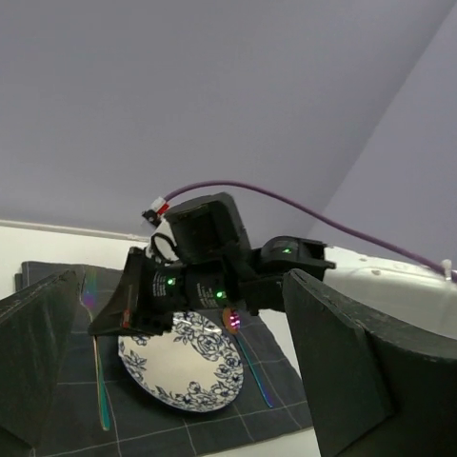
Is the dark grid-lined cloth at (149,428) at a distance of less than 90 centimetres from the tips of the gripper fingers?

Yes.

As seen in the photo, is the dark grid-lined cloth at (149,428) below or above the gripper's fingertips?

Below.

